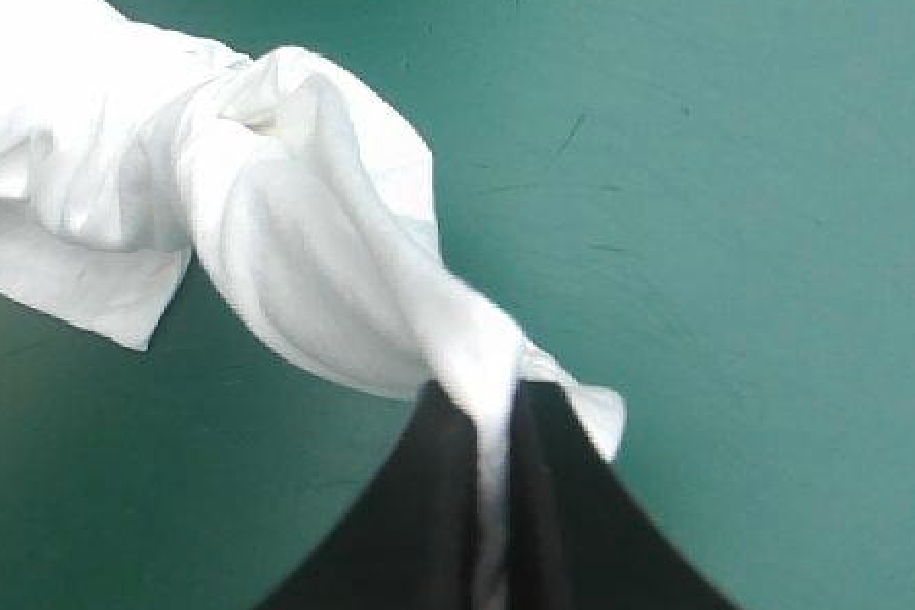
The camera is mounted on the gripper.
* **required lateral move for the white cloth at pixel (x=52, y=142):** left
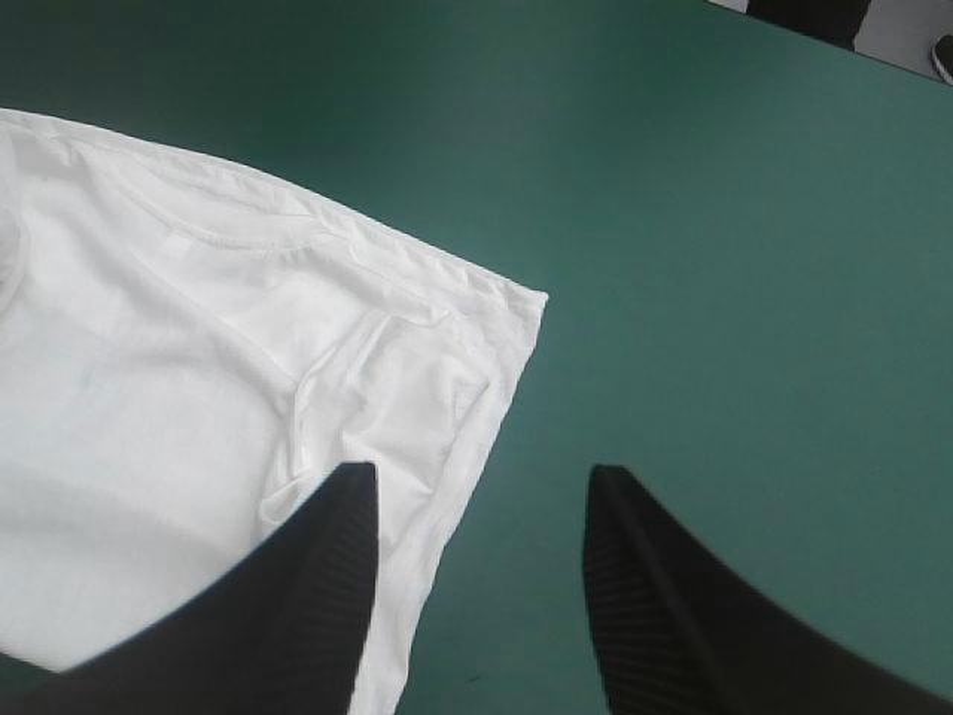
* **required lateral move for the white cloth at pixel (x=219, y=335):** left
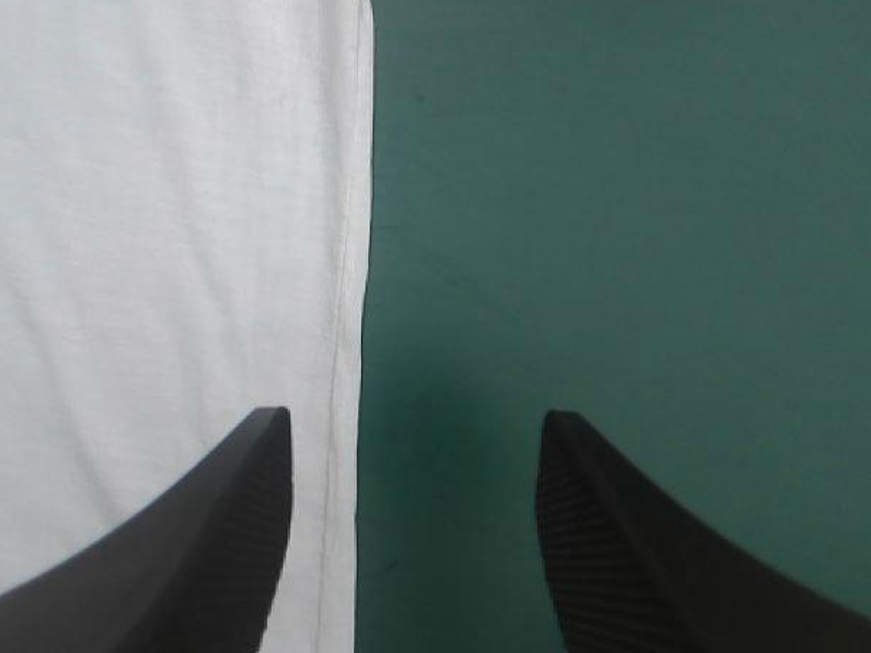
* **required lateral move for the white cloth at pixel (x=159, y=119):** left
